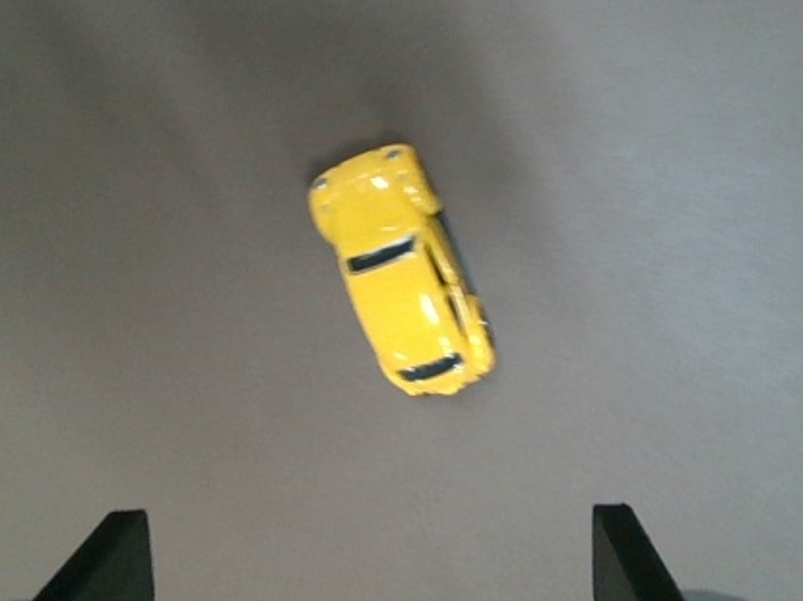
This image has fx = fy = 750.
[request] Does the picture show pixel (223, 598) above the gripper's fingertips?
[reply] no
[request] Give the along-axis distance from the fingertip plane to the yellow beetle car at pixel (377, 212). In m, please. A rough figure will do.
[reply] 0.12 meters
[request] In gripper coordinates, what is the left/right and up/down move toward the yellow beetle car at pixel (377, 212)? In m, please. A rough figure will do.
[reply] 0.01 meters left, then 0.06 meters up
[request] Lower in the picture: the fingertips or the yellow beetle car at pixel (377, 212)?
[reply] the fingertips
